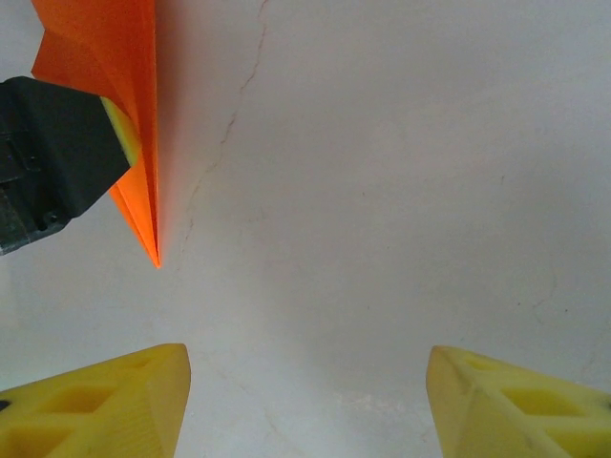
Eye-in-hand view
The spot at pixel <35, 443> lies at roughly 6.1cm from the camera.
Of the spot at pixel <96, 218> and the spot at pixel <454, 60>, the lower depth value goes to the spot at pixel <454, 60>.
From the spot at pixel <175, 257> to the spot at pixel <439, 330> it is 15.6cm.
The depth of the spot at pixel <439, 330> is 15.0cm.
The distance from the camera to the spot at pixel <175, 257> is 22.9cm.
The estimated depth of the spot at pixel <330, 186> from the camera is 16.8cm.
